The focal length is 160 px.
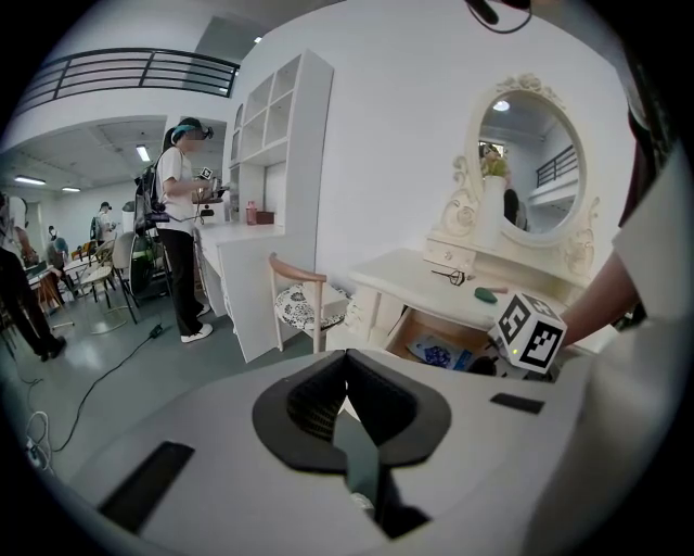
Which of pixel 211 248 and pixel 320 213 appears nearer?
pixel 211 248

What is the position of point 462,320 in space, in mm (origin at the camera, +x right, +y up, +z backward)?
(216, -88, -257)

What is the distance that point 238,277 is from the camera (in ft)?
2.23

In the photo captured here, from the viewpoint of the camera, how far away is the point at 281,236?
81.8cm

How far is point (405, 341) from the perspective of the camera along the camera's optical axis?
0.35 m

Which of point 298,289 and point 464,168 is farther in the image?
point 298,289

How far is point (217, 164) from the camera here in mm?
2460

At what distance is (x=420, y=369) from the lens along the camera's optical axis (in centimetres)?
7.1

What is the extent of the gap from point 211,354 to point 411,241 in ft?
4.50

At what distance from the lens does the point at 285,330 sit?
101.1 centimetres

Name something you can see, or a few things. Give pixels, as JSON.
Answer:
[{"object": "oval mirror", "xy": [531, 164]}, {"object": "person", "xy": [179, 229]}]

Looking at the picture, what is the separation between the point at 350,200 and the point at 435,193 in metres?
0.42

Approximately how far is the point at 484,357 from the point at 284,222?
912 mm

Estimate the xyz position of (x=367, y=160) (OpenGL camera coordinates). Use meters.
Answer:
(0.109, 0.563, -0.714)

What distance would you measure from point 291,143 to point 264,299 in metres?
0.83

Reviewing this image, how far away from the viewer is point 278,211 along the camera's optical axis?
118.1 cm

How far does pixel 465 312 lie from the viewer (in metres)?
0.25

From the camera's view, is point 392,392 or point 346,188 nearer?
point 392,392
